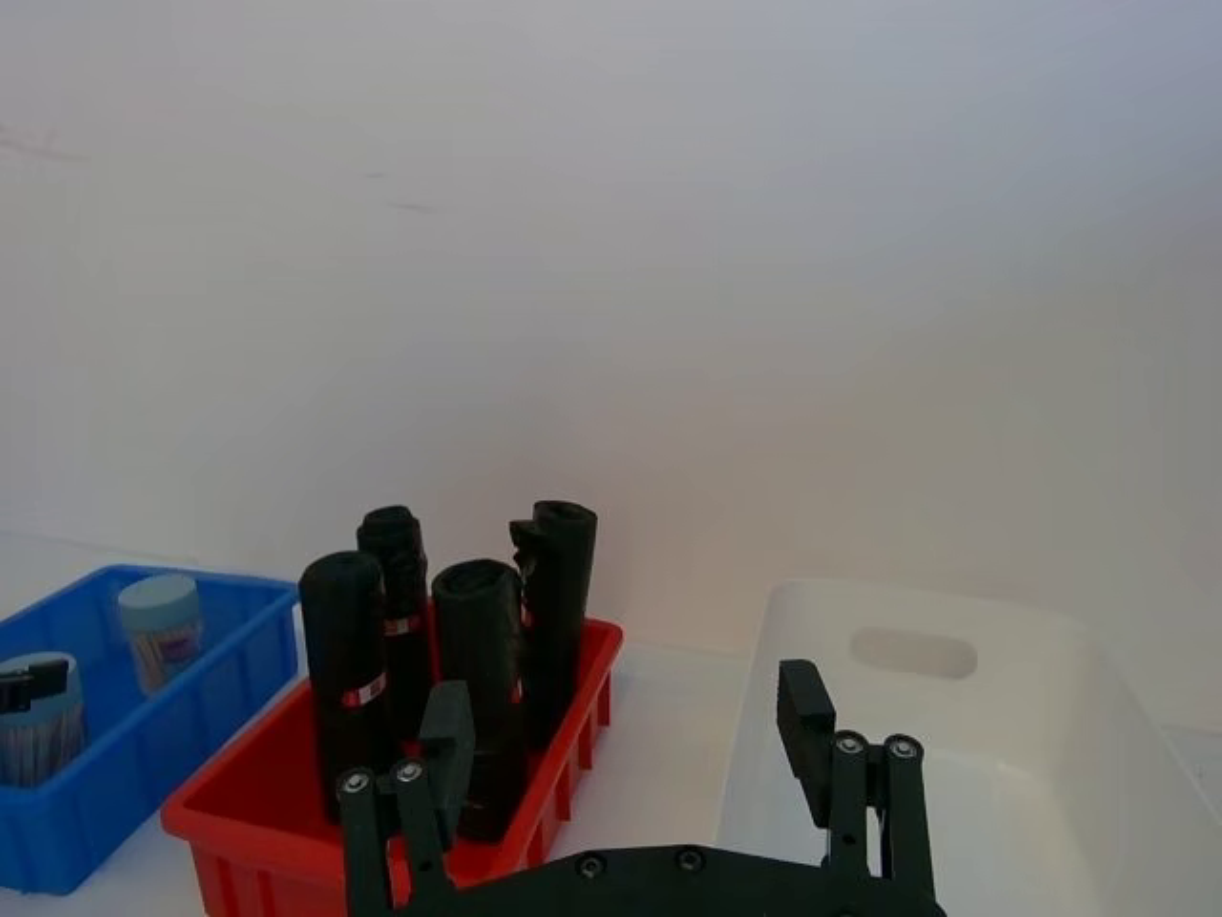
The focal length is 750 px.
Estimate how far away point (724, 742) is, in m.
0.505
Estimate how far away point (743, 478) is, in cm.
55.7
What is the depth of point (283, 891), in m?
0.353
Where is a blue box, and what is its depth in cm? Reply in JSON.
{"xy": [62, 826], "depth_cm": 38.6}
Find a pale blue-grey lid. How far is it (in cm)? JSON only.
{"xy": [159, 602], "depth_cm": 51.8}
